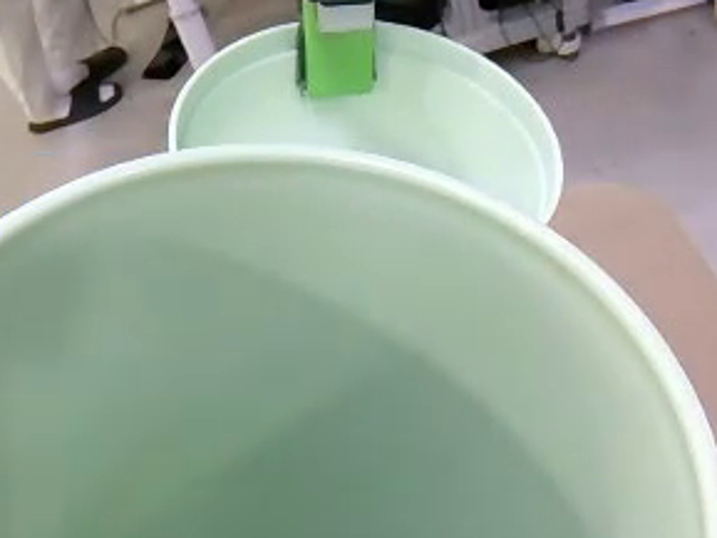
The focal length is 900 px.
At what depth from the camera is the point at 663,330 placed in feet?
1.78

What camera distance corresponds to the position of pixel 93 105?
2.35m

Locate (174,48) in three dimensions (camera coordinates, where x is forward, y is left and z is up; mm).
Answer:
(2460, 502, 632)

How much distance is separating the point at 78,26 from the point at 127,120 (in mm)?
317

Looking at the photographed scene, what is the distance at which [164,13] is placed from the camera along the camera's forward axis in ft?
8.62

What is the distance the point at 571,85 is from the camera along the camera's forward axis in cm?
212.5

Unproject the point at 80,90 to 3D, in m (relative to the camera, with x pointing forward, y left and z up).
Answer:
(2.367, 0.750, 0.505)

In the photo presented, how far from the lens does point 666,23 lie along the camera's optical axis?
87.90 inches

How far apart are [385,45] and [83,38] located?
2.27m

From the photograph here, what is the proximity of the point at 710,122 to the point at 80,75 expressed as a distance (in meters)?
1.64

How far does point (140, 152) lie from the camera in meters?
2.21

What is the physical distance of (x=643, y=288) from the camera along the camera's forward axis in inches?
22.33

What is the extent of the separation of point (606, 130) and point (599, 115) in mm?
57

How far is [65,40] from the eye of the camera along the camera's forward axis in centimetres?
229.9

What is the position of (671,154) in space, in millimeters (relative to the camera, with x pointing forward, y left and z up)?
(1927, -701, 262)

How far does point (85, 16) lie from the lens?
2355mm
